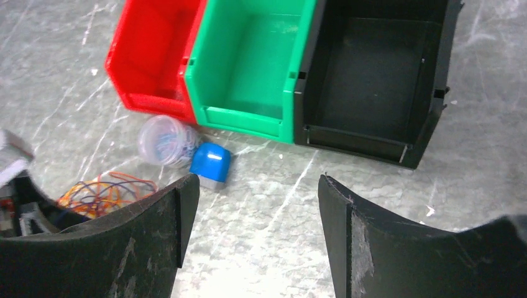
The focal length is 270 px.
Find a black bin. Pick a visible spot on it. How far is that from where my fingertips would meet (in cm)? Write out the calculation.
Where the fingertips would meet: at (257, 181), depth ≈ 14.9 cm
Black bin: at (372, 89), depth ≈ 30.1 cm
Ahead = object depth - fingertip depth = 30.1 - 14.9 = 15.2 cm
Right of the fingertips ≈ 12.2 cm
Down from the fingertips ≈ -8.4 cm
Straight-line distance = √(ahead² + right² + down²) = √(15.2² + 12.2² + (-8.4)²) = 21.2 cm
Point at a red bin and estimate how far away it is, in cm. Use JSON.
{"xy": [158, 26], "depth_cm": 37.7}
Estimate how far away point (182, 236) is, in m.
0.122
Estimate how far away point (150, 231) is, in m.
0.091
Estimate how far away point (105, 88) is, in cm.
42.8
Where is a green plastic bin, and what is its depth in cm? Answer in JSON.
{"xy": [242, 74], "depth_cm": 35.4}
